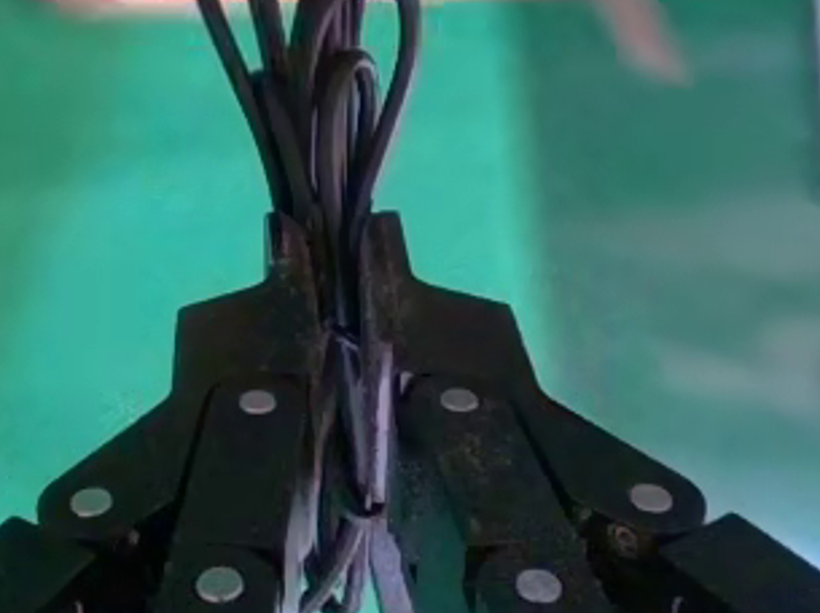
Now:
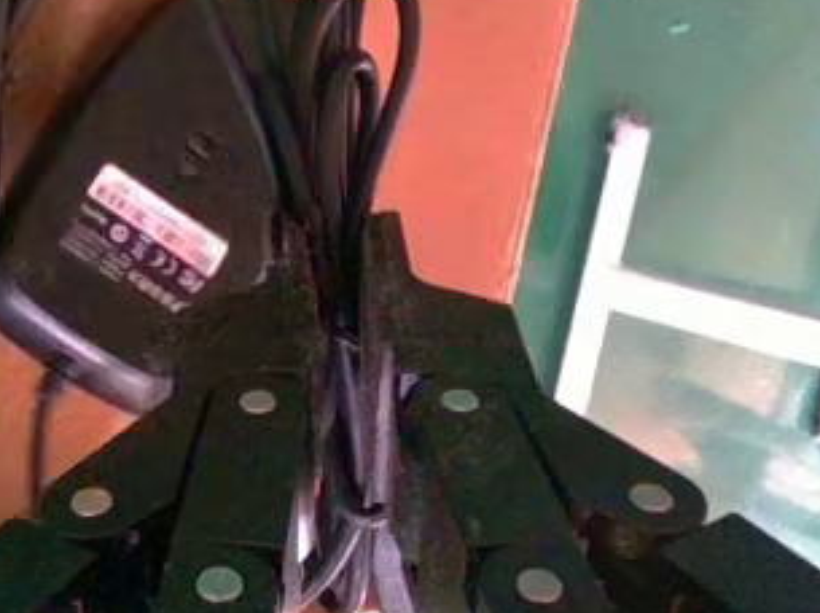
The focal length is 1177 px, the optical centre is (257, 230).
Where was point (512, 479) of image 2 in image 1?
on the gripper
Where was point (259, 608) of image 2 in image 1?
on the gripper
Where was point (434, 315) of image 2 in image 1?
on the gripper
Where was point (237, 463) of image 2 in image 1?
on the gripper
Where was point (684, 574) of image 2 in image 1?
on the gripper
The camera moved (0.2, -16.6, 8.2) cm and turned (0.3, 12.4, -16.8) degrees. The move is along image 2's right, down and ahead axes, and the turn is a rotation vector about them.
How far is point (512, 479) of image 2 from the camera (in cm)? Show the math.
Match in image 1: it moves with the camera, so can't triangulate
Depth by eye ≈ 10.1 cm
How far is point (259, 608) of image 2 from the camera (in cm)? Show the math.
Match in image 1: it moves with the camera, so can't triangulate
Depth by eye ≈ 8.7 cm
